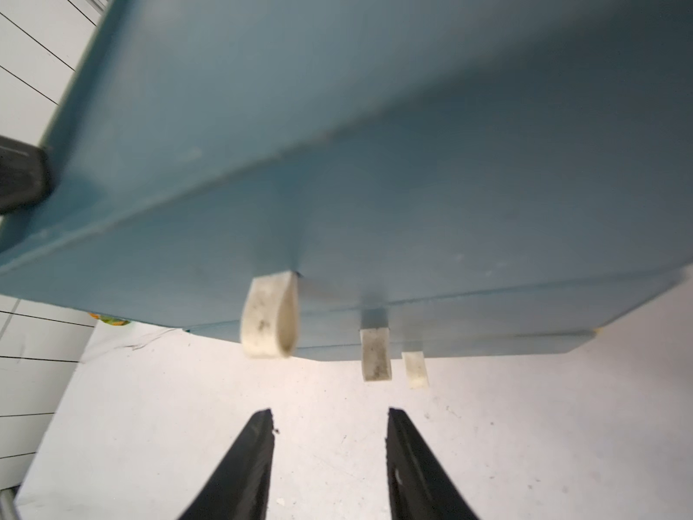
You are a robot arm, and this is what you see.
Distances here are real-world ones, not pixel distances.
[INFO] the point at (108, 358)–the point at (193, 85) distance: 51.2cm
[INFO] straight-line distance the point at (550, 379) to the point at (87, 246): 25.0cm
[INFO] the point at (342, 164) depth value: 4.5cm
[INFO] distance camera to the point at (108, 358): 41.8cm
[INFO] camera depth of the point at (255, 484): 6.8cm
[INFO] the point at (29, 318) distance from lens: 43.4cm
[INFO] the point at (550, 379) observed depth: 20.2cm
